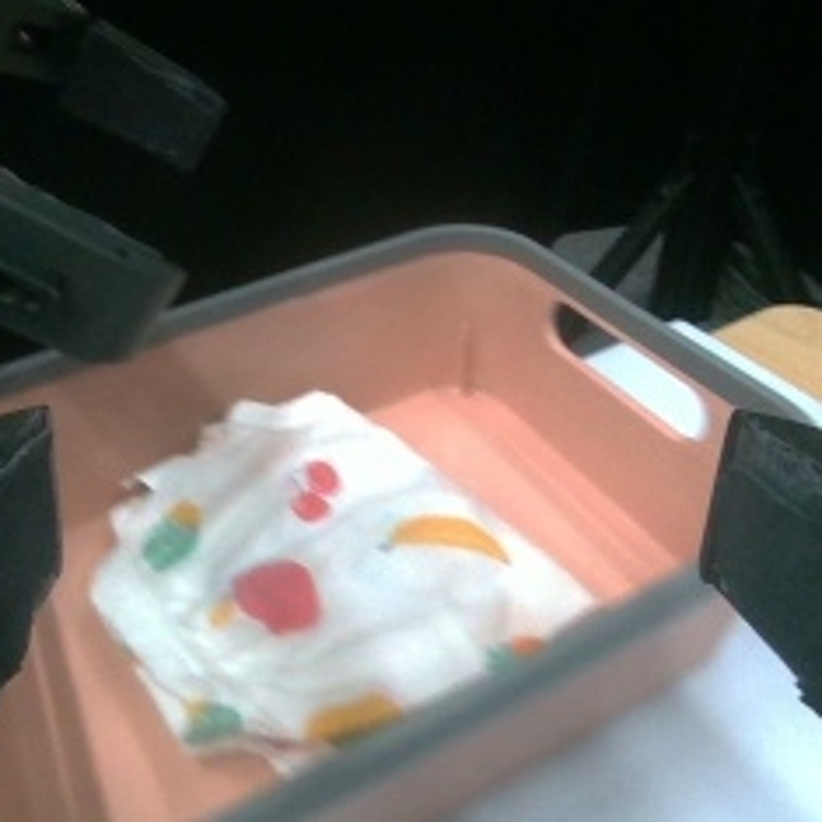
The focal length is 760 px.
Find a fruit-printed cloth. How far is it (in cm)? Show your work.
Pixel: (316, 589)
Endpoints: (155, 692), (445, 484)
Span in the image = √((445 - 155)² + (692 - 484)²) = 357 px
Physical span ≈ 13.5 cm
Distance = focal length × physical span / span in the image = 760 × 13.5 / 357 = 28.7 cm
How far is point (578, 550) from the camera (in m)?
0.307
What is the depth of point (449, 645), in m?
0.253
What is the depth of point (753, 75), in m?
1.133
